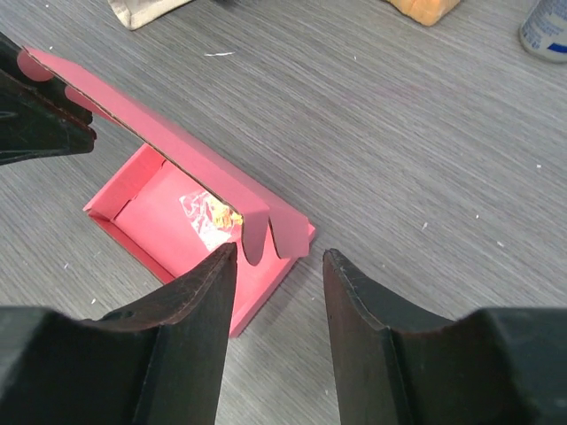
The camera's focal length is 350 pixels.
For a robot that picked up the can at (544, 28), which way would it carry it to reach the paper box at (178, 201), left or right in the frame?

Left

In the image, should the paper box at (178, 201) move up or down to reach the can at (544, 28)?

Up

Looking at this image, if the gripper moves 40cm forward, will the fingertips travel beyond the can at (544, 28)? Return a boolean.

True

